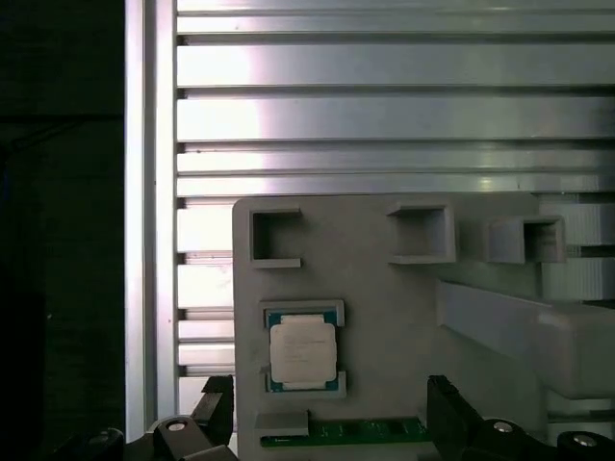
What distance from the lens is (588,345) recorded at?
0.419 feet

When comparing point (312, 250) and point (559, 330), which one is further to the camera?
point (312, 250)

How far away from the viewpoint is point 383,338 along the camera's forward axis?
0.27 m

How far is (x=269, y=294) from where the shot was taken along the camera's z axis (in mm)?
266

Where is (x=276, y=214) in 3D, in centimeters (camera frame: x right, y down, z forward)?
(-1.9, -1.0, 24.2)

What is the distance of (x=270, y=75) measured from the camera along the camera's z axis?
0.916ft

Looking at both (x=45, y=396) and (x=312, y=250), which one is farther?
(x=45, y=396)

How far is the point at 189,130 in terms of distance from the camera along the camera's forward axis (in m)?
0.28

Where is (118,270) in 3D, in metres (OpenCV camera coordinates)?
(-0.547, 0.117, 1.099)

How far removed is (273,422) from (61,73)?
126.4 centimetres

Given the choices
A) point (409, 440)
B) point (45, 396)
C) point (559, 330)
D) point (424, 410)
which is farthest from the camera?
point (45, 396)

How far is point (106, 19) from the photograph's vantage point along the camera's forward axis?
3.685 feet

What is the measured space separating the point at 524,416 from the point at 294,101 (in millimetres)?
278

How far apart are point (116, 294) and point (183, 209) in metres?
0.96

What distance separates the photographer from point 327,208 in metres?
0.27

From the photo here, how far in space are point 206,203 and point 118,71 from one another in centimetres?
106.9

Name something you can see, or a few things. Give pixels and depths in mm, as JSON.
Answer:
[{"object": "cpu", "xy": [303, 352], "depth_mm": 249}]

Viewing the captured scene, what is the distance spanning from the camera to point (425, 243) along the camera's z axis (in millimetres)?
269
